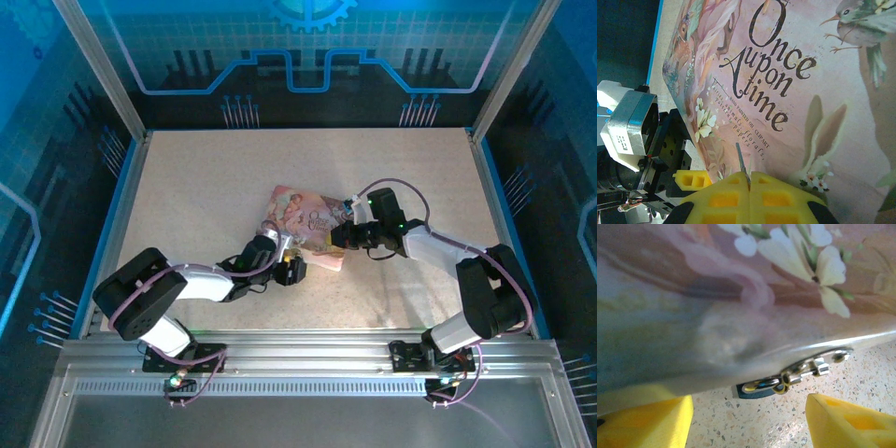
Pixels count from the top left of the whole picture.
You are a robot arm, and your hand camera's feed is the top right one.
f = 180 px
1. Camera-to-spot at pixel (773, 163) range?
about 92 mm
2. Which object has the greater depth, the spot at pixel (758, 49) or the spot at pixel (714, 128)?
the spot at pixel (714, 128)
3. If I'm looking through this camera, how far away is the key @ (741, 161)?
about 110 mm
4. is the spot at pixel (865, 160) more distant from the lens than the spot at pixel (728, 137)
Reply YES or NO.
NO
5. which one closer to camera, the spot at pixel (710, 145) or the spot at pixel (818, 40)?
the spot at pixel (818, 40)
